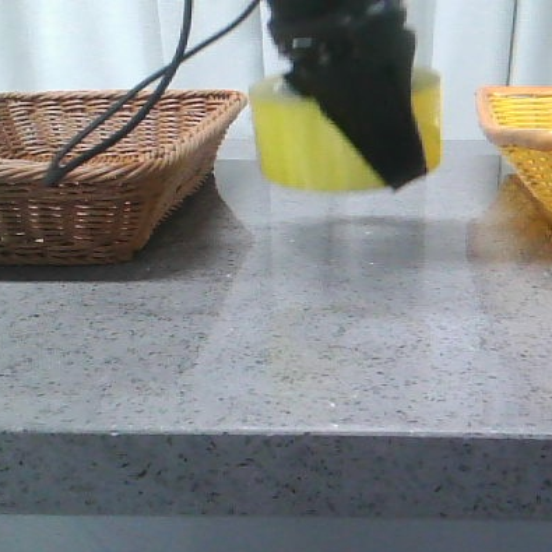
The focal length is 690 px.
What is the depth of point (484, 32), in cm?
78.2
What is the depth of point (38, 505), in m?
0.266
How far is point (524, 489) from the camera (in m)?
0.258
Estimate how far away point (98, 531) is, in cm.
29.3
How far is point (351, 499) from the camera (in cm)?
26.1
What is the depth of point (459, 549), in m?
0.295
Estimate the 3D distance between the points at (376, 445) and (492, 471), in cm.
4.4
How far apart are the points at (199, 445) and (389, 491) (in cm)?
7.3
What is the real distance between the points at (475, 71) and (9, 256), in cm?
58.5
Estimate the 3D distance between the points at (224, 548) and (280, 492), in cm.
5.6
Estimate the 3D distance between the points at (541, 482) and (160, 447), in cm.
14.2
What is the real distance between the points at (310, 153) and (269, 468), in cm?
18.6
